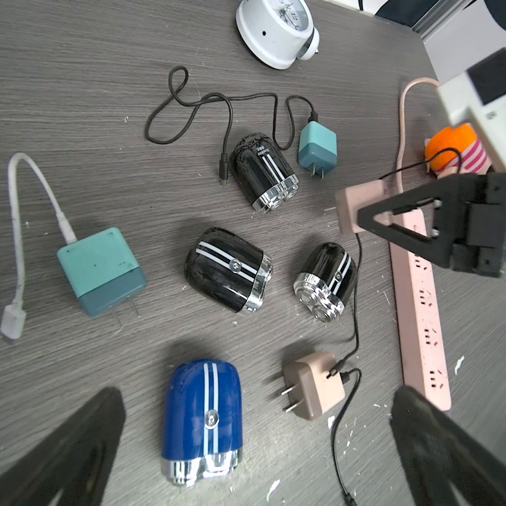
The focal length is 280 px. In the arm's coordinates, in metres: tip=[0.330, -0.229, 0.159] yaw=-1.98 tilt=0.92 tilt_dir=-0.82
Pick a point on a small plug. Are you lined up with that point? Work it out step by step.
Small plug: at (12, 324)
Going straight down, the gripper lands at: (170, 378)
Offset right in the image ≈ -0.094 m
Offset up in the image ≈ 0.030 m
Image right, in the arm's axes = (cos(yaw), sin(yaw)) = (cos(-1.98), sin(-1.98)) = (-0.398, -0.917)
Image up, in the arm's axes = (-sin(yaw), cos(yaw)) = (0.917, -0.398)
Move = offset right · image right + offset up · image up = -0.094 · (-0.398, -0.917) + 0.030 · (0.917, -0.398) = (0.065, 0.074) m
Target = tip + move = (0.330, -0.229) + (0.065, 0.074) = (0.395, -0.155) m
Distance to move = √(0.065² + 0.074²) = 0.098 m
Lined up (within 0.02 m)? 0.098 ≥ 0.02, so no
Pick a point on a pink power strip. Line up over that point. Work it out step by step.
Pink power strip: at (414, 287)
Going straight down, the gripper lands at: (170, 378)
Offset right in the image ≈ 0.277 m
Offset up in the image ≈ 0.085 m
Image right, in the arm's axes = (cos(yaw), sin(yaw)) = (cos(-1.98), sin(-1.98)) = (-0.398, -0.917)
Image up, in the arm's axes = (-sin(yaw), cos(yaw)) = (0.917, -0.398)
Move = offset right · image right + offset up · image up = 0.277 · (-0.398, -0.917) + 0.085 · (0.917, -0.398) = (-0.032, -0.288) m
Target = tip + move = (0.330, -0.229) + (-0.032, -0.288) = (0.298, -0.517) m
Distance to move = √((-0.032)² + (-0.288)²) = 0.290 m
Already lined up (within 0.02 m)? 0.290 ≥ 0.02, so no
